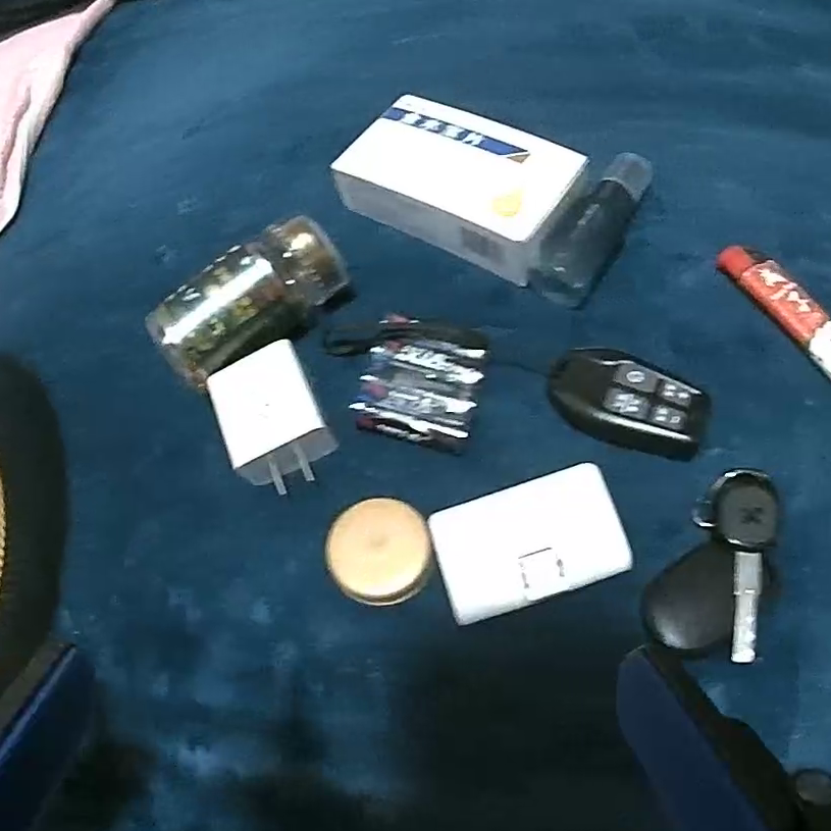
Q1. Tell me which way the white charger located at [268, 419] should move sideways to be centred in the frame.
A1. right

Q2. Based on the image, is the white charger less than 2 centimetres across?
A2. no

